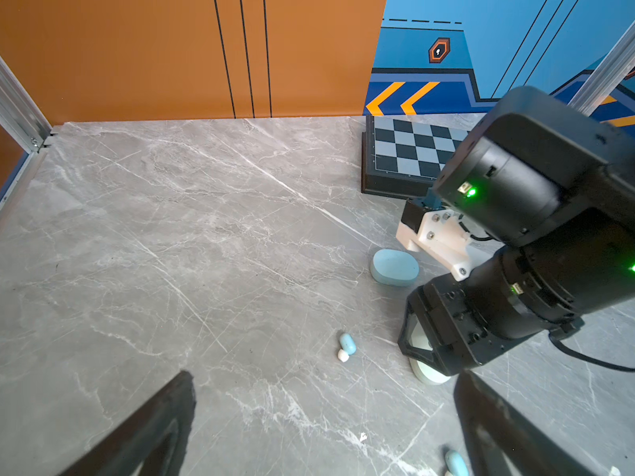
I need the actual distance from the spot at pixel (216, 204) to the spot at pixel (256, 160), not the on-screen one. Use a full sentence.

The spot at pixel (216, 204) and the spot at pixel (256, 160) are 4.2 in apart.

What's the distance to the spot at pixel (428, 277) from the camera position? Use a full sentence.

The z-distance from the camera to the spot at pixel (428, 277) is 14.1 in.

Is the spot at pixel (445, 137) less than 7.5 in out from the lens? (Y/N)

N.

